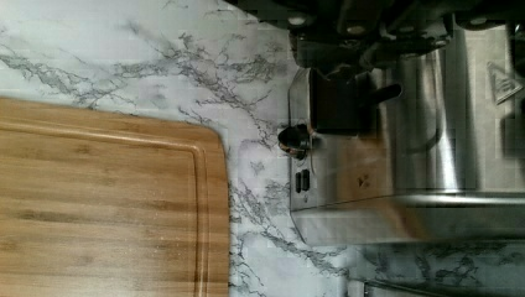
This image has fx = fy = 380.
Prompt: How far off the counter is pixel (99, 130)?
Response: About 0.7 in

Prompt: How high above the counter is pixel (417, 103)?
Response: About 6.9 in

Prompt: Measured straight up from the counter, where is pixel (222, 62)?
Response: About 0.0 in

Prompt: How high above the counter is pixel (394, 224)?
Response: About 6.0 in

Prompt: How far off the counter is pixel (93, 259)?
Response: About 0.8 in

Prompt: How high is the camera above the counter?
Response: About 13.0 in

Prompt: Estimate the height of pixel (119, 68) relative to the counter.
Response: About 0.0 in

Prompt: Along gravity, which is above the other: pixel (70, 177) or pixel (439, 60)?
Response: Pixel (439, 60)

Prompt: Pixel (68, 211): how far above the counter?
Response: About 0.8 in

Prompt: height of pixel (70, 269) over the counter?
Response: About 0.8 in

